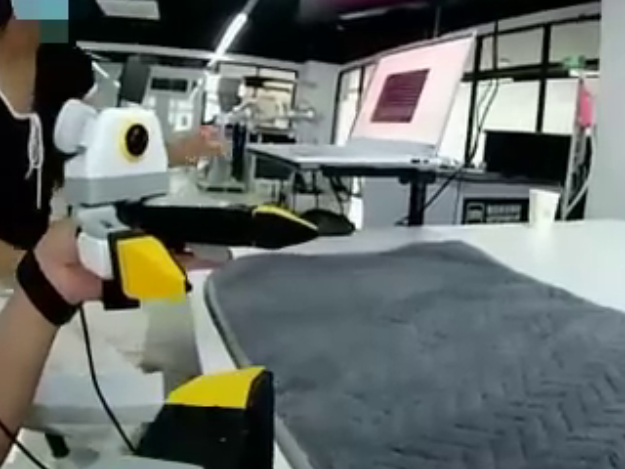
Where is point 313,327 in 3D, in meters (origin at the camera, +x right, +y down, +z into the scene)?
(-0.001, 0.070, 0.313)

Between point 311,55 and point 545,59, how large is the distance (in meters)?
3.147

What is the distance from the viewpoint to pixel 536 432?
176 mm

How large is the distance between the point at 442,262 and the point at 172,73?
566.7 centimetres

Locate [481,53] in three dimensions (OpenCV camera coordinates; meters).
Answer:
(1.889, -2.131, 4.202)

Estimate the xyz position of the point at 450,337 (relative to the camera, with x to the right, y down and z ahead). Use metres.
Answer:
(0.101, 0.080, 0.297)

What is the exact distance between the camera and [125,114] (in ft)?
0.881

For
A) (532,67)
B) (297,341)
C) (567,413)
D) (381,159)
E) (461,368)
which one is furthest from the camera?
(532,67)

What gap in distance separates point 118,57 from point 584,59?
5871mm

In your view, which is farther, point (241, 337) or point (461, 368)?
point (241, 337)

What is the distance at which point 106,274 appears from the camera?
0.204 metres

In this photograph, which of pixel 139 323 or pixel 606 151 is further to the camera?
pixel 606 151

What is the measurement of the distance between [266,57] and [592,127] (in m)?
4.350

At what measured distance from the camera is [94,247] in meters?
0.202

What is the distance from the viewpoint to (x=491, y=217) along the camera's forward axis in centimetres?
236.6

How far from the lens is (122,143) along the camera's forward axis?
0.266 metres

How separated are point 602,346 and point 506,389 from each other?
0.113m

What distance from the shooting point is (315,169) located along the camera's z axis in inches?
23.25

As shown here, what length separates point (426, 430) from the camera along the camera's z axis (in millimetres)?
189

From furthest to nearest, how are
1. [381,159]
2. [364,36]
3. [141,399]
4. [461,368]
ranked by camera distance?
[364,36]
[381,159]
[461,368]
[141,399]

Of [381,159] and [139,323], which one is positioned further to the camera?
[381,159]

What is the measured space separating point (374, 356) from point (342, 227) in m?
0.402

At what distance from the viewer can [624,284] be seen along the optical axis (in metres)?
0.410
